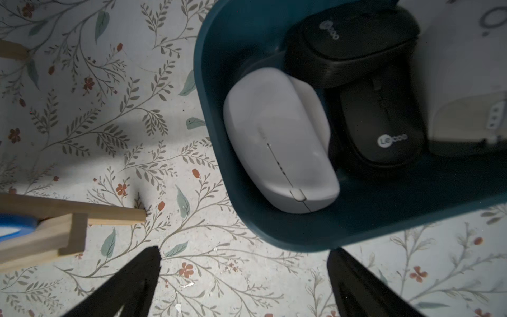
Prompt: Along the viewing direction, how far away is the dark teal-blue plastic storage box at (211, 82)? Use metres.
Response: About 0.128 m from the camera.

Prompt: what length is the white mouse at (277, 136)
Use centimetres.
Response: 10.6 cm or so.

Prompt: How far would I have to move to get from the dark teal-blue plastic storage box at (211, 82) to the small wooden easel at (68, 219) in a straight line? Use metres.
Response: 0.119 m or so.

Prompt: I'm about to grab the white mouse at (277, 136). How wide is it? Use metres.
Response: 0.069 m wide.

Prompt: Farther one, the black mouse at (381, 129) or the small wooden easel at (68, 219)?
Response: My answer is the black mouse.

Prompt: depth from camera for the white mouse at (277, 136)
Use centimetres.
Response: About 11.3 cm.

